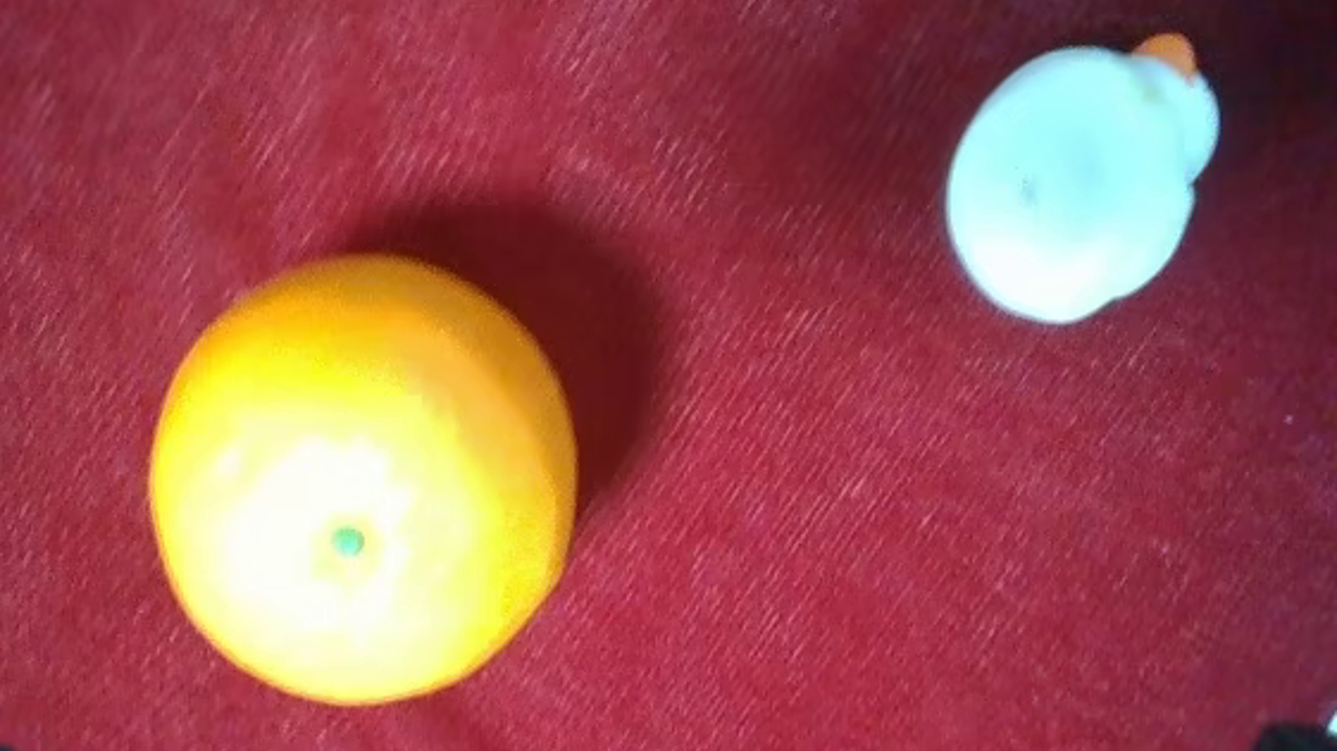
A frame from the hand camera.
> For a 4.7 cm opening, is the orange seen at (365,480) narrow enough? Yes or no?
No.
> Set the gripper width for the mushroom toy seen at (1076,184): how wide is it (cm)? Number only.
4.3
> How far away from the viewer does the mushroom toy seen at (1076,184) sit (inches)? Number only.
10.4
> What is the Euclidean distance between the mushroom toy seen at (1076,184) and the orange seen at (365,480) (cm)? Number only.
13.8
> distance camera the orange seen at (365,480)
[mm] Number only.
233
